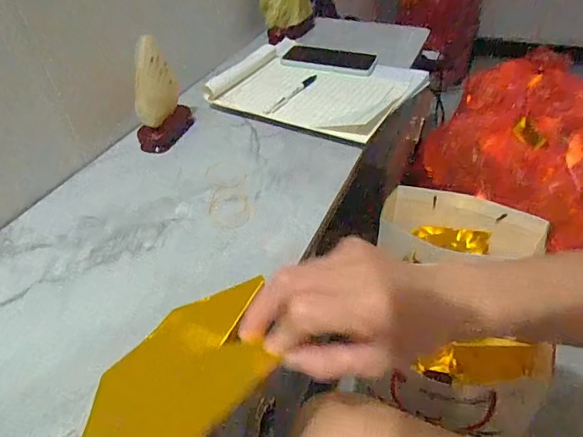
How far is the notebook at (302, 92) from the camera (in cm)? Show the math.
Edge pixels: (203, 89), (428, 76)
Real size ~ 35.9 cm
Size in pixels = sqrt((428 - 203)**2 + (89 - 76)**2) = 225 px
Focal length ~ 430 px
Depth = focal length * real size / size in pixels = 430 * 35.9 / 225 = 68.6 cm
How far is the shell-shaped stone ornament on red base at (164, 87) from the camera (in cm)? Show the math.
Edge pixels: (150, 35), (161, 153)
Real size ~ 16.2 cm
Size in pixels = sqrt((161 - 150)**2 + (153 - 35)**2) = 119 px
Depth = focal length * real size / size in pixels = 430 * 16.2 / 119 = 58.5 cm
